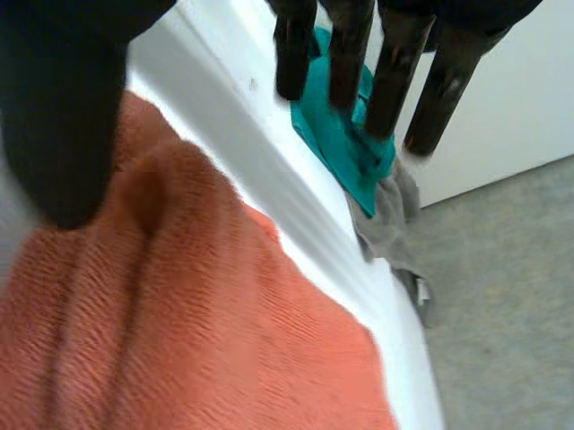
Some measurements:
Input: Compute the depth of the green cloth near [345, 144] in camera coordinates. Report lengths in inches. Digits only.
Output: 19.6
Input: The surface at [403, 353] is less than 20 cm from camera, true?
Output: No
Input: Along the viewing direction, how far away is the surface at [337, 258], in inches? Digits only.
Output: 15.9
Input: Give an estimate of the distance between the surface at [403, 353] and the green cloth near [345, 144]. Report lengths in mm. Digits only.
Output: 308
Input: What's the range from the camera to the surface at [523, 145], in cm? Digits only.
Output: 73.5
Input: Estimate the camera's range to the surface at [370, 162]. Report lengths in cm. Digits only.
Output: 51.2
